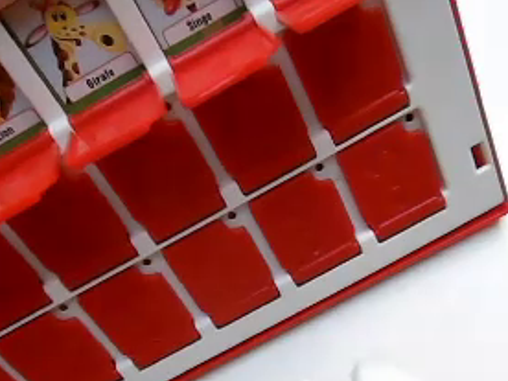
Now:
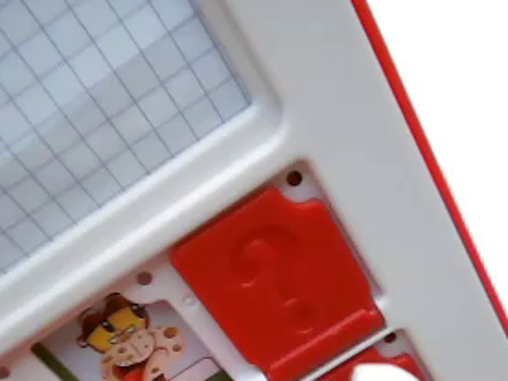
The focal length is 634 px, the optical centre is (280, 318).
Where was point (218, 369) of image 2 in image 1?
[235, 5]
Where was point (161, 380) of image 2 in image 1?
[192, 8]
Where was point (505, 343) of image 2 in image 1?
[450, 12]
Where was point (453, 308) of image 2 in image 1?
out of view
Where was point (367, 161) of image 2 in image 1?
out of view
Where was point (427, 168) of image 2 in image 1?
out of view
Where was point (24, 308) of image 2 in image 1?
out of view
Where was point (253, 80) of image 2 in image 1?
out of view
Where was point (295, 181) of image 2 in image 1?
out of view
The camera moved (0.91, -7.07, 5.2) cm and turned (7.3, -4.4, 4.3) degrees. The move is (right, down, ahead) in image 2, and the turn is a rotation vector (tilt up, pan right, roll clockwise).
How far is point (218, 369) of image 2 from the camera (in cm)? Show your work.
In image 1: (235, 5)
Lens distortion: small
With the camera's turn undone = (235, 5) rotated by (-7.3, 4.4, -4.3) degrees = (266, 103)
Disparity in y = 103 - 369 = -266 px
Pixels from centre = 103 - 318 = -215 px
Depth = (focal length × move down - pixels from centre × move ahead) / disparity = (634 × (-7.07) - (-215) × 5.2) / (-266) = (-4482.38 - (-1118)) / (-266) = -3364.38 / (-266) = 12.6 cm
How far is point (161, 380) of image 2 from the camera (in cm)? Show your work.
In image 1: (192, 8)
Lens distortion: small
With the camera's turn undone = (192, 8) rotated by (-7.3, 4.4, -4.3) degrees = (226, 110)
Disparity in y = 110 - 380 = -270 px
Pixels from centre = 110 - 318 = -208 px
Depth = (focal length × move down - pixels from centre × move ahead) / disparity = (634 × (-7.07) - (-208) × 5.2) / (-270) = (-4482.38 - (-1081.6)) / (-270) = -3400.78 / (-270) = 12.6 cm
